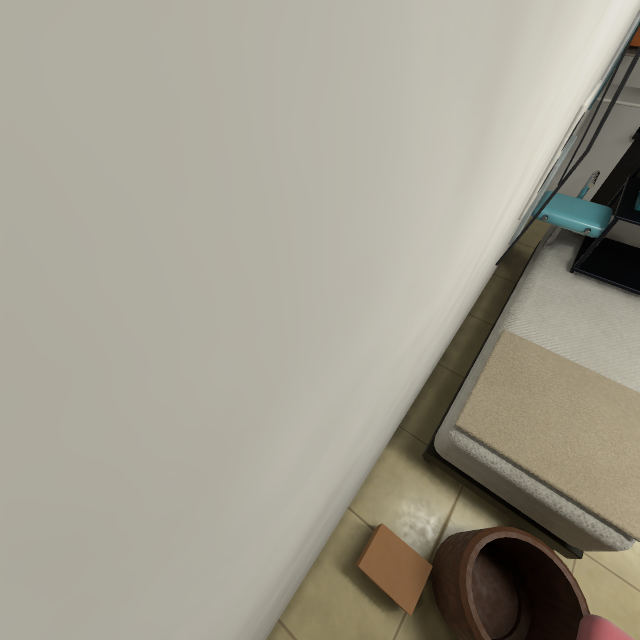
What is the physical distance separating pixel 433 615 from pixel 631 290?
218.5 cm

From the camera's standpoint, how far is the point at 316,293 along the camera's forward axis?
0.124 metres

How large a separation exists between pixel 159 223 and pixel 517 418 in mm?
1769

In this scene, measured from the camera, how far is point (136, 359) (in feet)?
0.223

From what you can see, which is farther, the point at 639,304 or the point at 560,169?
the point at 560,169

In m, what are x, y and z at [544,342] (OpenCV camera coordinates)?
(1.284, 0.129, 1.741)

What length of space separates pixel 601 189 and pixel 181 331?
4.316m

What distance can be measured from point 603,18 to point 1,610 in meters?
0.764

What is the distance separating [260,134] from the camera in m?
0.066

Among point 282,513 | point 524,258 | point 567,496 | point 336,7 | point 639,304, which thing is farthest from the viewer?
point 524,258

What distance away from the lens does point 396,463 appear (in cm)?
191.6

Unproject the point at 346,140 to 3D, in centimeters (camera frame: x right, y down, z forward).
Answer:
(0.8, -5.4, 9.1)

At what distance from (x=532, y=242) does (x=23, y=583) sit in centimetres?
390.3

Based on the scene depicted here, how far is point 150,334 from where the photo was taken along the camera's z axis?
0.068 metres

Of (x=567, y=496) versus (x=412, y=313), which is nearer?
(x=412, y=313)

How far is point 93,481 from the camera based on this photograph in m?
0.075

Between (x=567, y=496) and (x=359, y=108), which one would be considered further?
(x=567, y=496)

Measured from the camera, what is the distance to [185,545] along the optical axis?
14.0 centimetres

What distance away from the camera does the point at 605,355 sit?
5.503 ft

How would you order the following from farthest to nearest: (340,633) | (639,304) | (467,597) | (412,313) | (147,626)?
(639,304) → (340,633) → (467,597) → (412,313) → (147,626)

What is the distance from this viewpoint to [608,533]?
1.220m

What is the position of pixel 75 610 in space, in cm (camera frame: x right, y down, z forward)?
(-7.7, 9.1, 9.6)

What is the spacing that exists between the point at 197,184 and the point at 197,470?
103 millimetres
